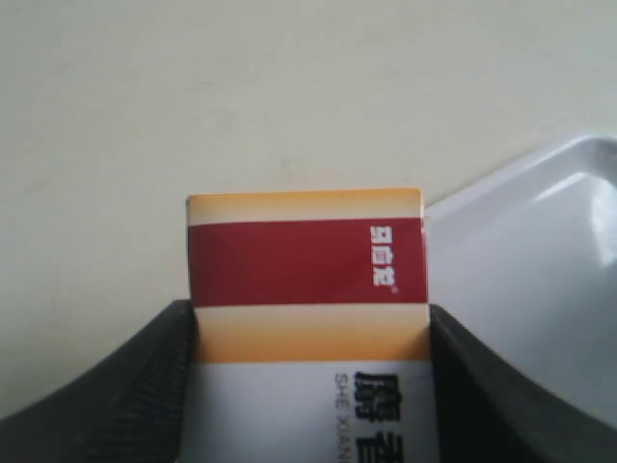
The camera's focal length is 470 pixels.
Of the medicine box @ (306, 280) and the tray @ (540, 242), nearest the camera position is the medicine box.
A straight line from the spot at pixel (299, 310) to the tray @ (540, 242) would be 139 millimetres long.
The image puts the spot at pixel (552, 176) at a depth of 212 millimetres.
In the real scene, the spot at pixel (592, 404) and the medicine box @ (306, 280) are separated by 141 millimetres, point to point.
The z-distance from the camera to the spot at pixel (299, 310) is 110 millimetres.
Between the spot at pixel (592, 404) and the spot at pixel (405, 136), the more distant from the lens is the spot at pixel (405, 136).
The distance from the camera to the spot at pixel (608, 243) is 205 millimetres.
